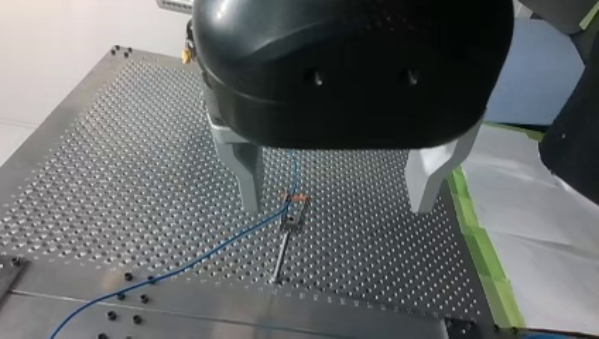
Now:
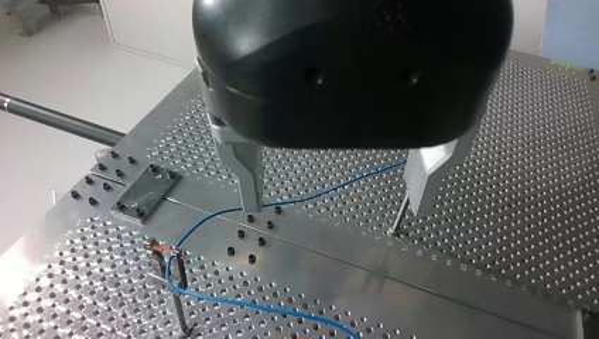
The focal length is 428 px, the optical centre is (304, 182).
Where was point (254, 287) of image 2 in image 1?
out of view
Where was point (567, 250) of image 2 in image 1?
[424, 267]
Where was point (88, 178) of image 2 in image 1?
out of view
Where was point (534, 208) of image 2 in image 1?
[392, 233]
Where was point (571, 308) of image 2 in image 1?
[436, 319]
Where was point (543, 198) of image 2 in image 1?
[397, 223]
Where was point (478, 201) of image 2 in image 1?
[345, 234]
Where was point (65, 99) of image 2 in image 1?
out of view
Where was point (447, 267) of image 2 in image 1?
[328, 304]
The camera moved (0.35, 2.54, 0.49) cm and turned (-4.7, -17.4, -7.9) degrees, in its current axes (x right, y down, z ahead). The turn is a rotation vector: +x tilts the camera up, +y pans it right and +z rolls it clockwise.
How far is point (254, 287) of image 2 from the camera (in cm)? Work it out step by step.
In image 1: out of view, so can't triangulate
Depth ~ 53.4 cm
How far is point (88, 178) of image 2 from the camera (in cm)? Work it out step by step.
In image 1: out of view, so can't triangulate
Depth ~ 62.7 cm
